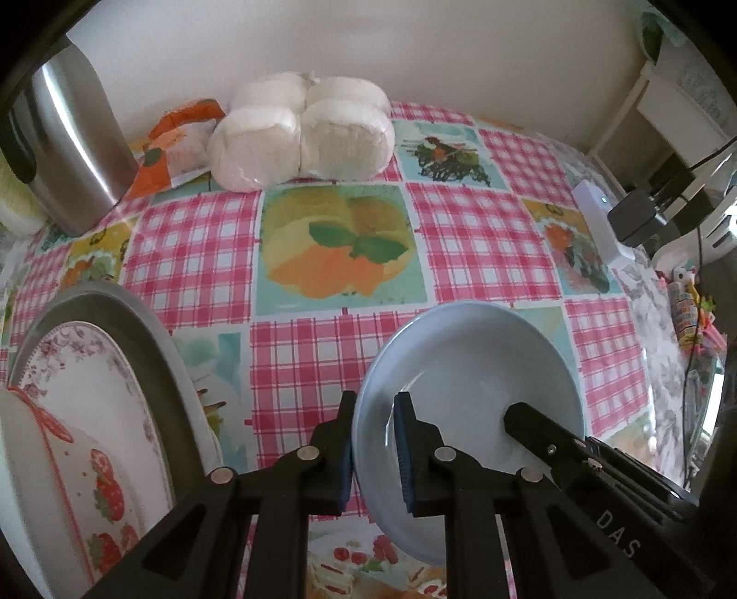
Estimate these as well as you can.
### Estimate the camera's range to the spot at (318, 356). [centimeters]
Somewhere near 16.6 cm.

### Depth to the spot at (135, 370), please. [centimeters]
Somewhere near 9.6 cm.

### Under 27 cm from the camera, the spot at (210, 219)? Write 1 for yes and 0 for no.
1

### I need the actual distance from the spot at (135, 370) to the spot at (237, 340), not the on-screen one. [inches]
The distance is about 2.8 in.

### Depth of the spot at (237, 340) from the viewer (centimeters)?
About 16.2 cm.

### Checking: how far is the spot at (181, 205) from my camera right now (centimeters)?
Estimated at 19.0 cm.

